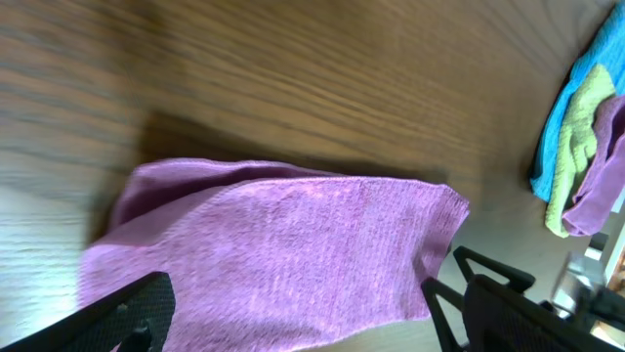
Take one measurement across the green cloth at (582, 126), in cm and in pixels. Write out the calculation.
Actual size ≈ 25.0 cm
Edges: (549, 228), (602, 65)
Apparent size = sqrt((602 - 549)^2 + (228 - 65)^2) = 171 px
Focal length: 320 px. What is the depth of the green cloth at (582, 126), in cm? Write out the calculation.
Distance from the camera = focal length * actual size / apparent size = 320 * 25.0 / 171 = 46.8 cm
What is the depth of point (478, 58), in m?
0.30
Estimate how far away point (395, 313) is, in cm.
31.0
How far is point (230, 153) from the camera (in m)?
0.19
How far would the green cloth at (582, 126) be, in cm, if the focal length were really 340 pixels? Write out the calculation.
Distance from the camera = focal length * actual size / apparent size = 340 * 25.0 / 171 = 49.7 cm
